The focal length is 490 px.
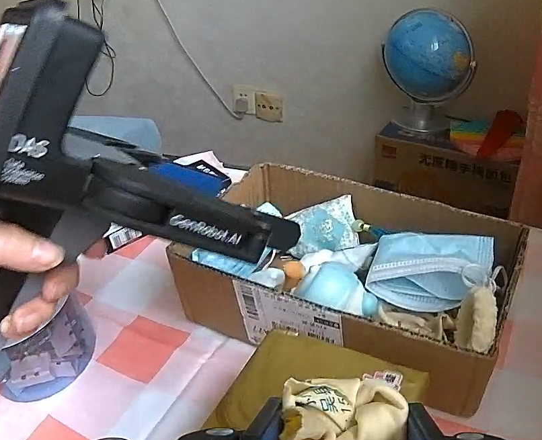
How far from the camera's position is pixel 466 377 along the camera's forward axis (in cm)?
25.9

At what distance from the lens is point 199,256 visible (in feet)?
1.19

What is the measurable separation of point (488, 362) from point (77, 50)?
0.818 feet

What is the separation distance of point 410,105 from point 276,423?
1144 mm

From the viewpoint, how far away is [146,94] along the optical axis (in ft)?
5.46

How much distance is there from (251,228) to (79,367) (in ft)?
0.66

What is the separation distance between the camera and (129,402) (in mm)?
321

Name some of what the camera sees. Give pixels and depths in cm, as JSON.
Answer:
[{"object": "crumpled pale yellow cloth pouch", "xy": [341, 424], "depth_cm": 12.5}, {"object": "checkered bench", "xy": [148, 339], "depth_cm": 37.1}, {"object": "gold tissue pack", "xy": [263, 379], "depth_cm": 25.2}]

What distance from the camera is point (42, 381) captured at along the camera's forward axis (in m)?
0.32

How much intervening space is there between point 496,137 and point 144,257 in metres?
0.88

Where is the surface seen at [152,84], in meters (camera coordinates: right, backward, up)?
(-0.405, -1.629, 0.464)

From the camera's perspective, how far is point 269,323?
32.4 cm

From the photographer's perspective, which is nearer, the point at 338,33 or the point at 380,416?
the point at 380,416

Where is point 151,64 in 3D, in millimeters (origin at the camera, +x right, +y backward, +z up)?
(-406, -1592, 523)

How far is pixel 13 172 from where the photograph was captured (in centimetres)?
17.4

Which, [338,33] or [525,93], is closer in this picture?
[525,93]

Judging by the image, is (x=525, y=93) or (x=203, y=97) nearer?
(x=525, y=93)

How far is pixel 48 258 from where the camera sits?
210 millimetres
